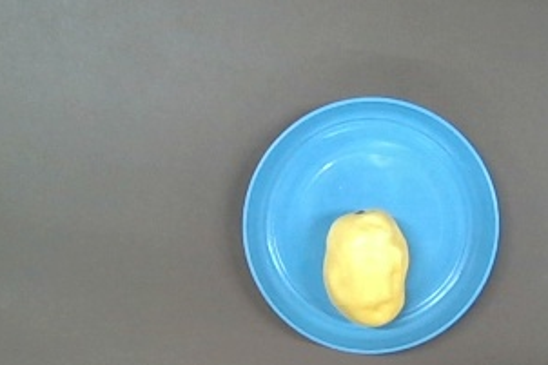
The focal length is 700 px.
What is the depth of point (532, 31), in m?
0.546
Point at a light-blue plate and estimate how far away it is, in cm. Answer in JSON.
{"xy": [363, 153], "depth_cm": 55.4}
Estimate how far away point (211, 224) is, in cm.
56.9
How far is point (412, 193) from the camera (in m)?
0.558
